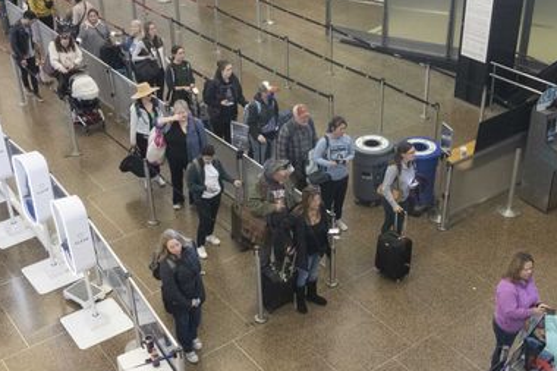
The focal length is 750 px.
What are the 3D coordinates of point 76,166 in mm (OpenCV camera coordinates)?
(-2934, -277, 10970)

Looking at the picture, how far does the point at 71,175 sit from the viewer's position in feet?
35.2

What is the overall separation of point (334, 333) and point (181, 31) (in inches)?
402

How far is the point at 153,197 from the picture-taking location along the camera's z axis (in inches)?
392

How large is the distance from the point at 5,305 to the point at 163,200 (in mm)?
2659

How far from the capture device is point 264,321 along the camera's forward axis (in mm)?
7914

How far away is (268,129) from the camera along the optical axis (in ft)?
32.4

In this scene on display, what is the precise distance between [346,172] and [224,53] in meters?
6.94

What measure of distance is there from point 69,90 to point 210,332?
17.5 feet

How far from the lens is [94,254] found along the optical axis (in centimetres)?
731

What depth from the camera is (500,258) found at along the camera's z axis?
29.1ft

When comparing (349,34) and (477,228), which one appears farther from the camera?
(349,34)

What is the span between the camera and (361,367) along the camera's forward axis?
23.9 feet

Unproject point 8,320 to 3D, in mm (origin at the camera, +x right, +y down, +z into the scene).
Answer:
(-2843, 1419, 7930)

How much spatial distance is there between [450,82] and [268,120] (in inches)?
214

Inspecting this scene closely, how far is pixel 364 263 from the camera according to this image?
8861mm

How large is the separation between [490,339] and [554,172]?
2.91m

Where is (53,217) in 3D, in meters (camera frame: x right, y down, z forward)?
(-2.39, 0.34, 8.02)

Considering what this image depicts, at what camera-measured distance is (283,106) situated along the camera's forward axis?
42.2 ft

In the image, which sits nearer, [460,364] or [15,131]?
[460,364]

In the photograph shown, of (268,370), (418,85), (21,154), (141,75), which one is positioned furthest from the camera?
(418,85)

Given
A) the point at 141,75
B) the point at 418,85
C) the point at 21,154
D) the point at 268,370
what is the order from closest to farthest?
1. the point at 268,370
2. the point at 21,154
3. the point at 141,75
4. the point at 418,85

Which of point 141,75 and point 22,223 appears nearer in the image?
point 22,223
